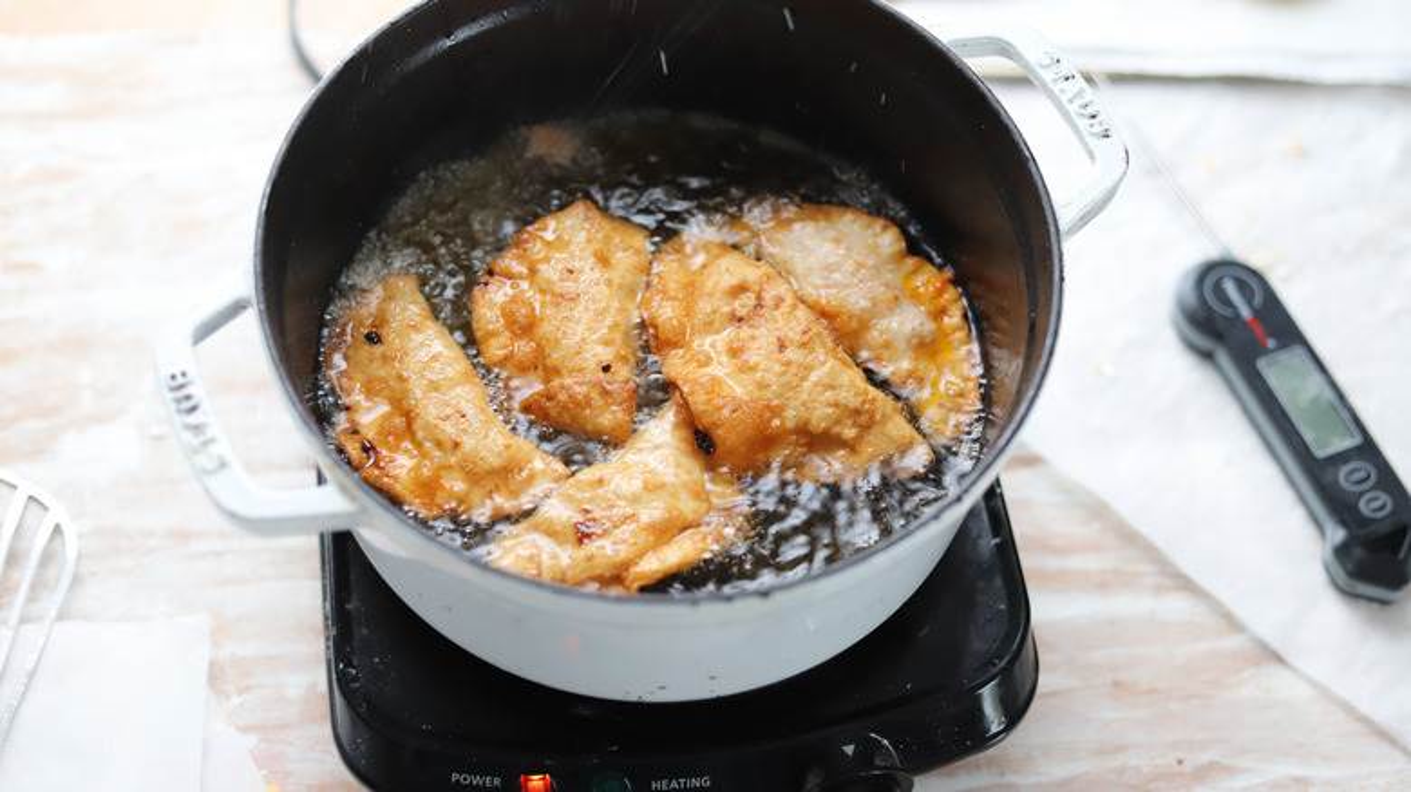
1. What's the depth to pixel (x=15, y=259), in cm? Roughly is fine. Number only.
66
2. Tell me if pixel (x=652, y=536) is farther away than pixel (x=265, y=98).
no
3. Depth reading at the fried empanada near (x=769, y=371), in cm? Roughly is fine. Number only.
56
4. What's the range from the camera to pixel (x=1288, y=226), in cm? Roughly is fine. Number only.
70
